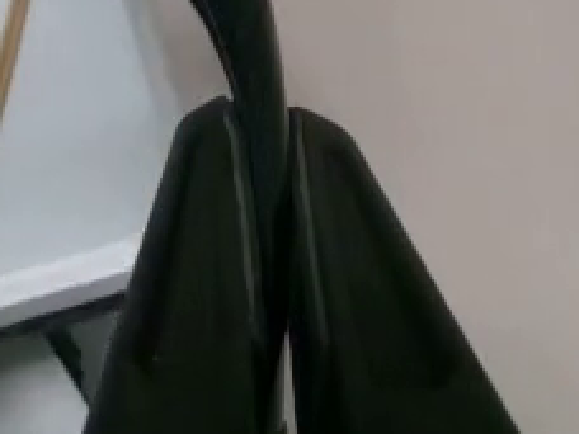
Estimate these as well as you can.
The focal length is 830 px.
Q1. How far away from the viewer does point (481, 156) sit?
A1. 22.6 centimeters

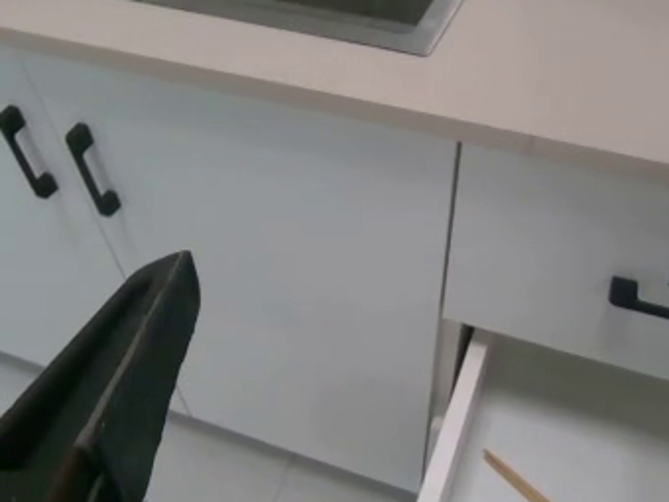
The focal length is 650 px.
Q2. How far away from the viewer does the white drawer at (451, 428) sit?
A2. 58.1 centimeters

